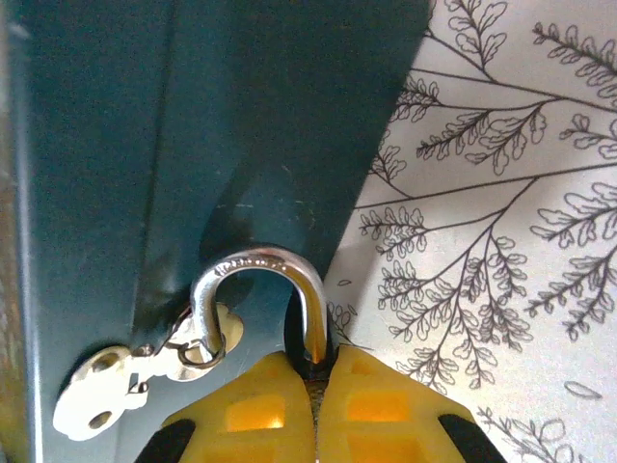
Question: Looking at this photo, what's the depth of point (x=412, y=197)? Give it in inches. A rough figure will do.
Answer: 4

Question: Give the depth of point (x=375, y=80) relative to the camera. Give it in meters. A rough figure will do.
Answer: 0.08

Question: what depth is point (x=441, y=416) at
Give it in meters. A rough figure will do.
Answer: 0.06

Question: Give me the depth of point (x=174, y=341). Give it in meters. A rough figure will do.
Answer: 0.09

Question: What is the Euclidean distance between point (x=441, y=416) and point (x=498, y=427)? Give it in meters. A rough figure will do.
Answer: 0.03

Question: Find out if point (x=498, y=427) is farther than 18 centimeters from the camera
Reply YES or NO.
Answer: NO

